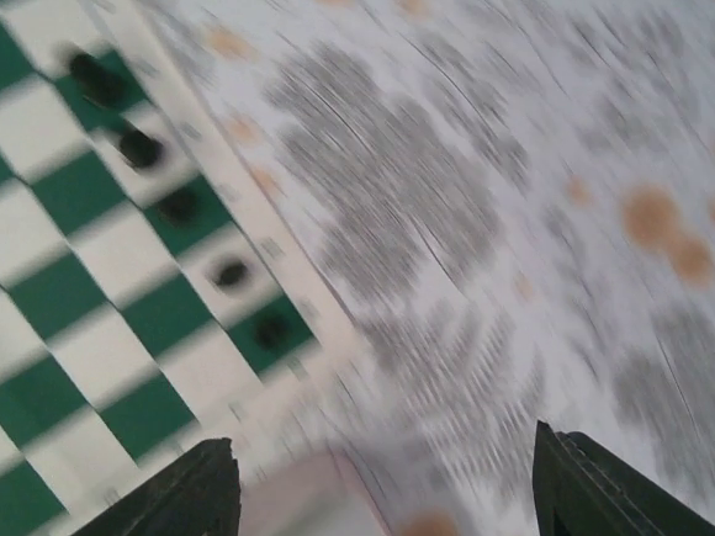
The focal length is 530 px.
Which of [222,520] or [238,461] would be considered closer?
[222,520]

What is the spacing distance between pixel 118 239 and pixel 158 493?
226mm

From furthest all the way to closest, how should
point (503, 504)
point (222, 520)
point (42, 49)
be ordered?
point (503, 504)
point (42, 49)
point (222, 520)

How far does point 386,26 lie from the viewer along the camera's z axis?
294 millimetres

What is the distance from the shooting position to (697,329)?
1.062 feet

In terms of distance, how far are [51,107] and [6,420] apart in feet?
0.506

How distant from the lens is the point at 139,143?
26.8cm

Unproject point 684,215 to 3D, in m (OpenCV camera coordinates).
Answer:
(0.207, -0.034, 0.323)

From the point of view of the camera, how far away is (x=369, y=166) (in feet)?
0.959

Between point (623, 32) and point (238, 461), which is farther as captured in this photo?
point (623, 32)

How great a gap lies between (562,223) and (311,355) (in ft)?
0.546

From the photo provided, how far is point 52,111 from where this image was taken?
0.268 m

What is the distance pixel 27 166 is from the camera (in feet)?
0.871

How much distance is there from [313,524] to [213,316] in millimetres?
125

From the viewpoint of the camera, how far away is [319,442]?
287 mm

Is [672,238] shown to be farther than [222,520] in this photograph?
Yes

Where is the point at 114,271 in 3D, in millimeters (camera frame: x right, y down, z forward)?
(-122, 2, 271)

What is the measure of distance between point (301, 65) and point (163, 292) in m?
0.140

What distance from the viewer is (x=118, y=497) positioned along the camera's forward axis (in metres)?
0.270

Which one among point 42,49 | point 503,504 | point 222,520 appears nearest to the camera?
point 222,520

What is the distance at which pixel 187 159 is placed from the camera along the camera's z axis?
0.277 m

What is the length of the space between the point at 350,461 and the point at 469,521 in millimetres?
80

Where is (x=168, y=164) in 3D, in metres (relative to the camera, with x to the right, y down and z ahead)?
(-0.096, -0.053, 0.276)
